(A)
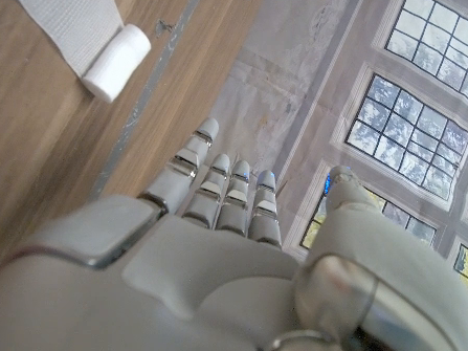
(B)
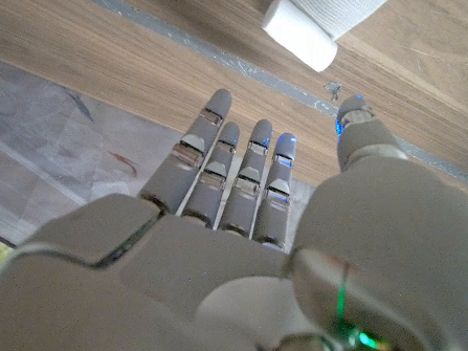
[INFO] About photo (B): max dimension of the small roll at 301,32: 5.4 centimeters
